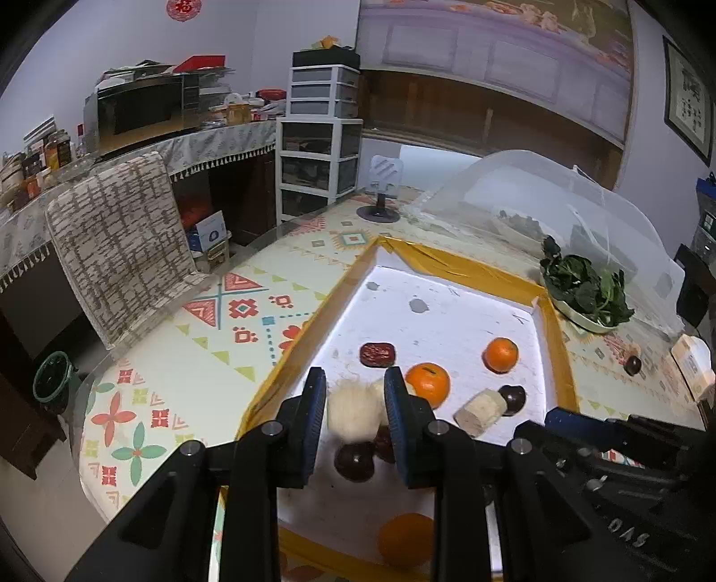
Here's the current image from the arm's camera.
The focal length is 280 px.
Q: Is the point at [454, 257] further away from the camera than the point at [367, 75]?
1) No
2) Yes
A: 1)
Q: Tell which is farther away: the point at [302, 467] or the point at [517, 112].
1) the point at [517, 112]
2) the point at [302, 467]
A: 1)
Q: Camera distance of the point at [218, 178]?
1) 153.8 cm
2) 246.9 cm
A: 1)
